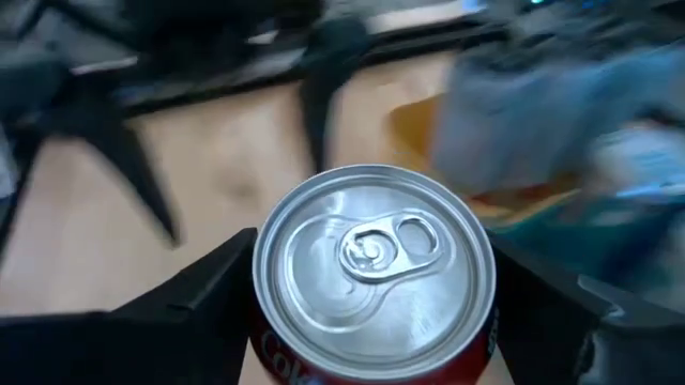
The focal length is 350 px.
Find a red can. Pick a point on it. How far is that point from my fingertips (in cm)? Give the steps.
Where the fingertips would meet: at (376, 250), depth ≈ 10.9 cm
Red can: at (375, 265), depth ≈ 8.2 cm
Ahead = object depth − fingertip depth = 8.2 − 10.9 = -2.7 cm
Right of the fingertips ≈ -0.3 cm
Down from the fingertips ≈ -0.1 cm
Straight-line distance = √(ahead² + right² + down²) = √((-2.7)² + (-0.3)² + (-0.1)²) = 2.7 cm
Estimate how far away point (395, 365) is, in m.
0.070
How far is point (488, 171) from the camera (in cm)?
26.1
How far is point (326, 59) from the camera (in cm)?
16.8
